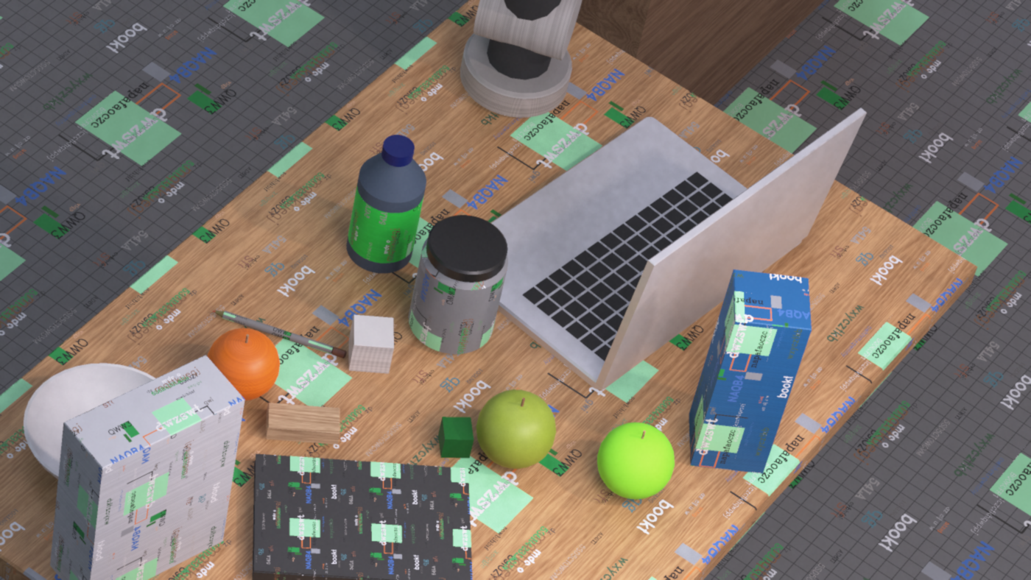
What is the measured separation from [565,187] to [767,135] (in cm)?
121.9

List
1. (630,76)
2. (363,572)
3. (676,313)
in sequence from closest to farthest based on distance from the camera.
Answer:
(363,572), (676,313), (630,76)

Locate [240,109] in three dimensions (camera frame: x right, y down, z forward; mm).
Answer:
(-360, -237, 4435)

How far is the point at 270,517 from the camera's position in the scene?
3.042 metres

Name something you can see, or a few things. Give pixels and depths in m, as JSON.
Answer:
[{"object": "bottle", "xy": [386, 208], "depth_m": 3.212}, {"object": "box", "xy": [749, 371], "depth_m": 3.077}]

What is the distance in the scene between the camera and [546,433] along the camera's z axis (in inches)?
122.32

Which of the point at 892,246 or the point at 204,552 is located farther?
the point at 892,246

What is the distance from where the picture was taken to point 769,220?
3251 millimetres

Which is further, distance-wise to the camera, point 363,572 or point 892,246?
point 892,246

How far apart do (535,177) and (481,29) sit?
0.520 ft

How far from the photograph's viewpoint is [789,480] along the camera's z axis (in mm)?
3211

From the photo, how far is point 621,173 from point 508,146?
11.9cm

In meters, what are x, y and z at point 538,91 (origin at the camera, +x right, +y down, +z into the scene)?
(0.024, -0.201, 3.432)

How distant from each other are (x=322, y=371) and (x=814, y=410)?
0.474m

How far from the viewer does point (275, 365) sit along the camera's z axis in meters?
3.121

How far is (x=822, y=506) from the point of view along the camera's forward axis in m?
4.140

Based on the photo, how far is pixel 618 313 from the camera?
3.278 m

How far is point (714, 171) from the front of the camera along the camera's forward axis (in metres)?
3.429
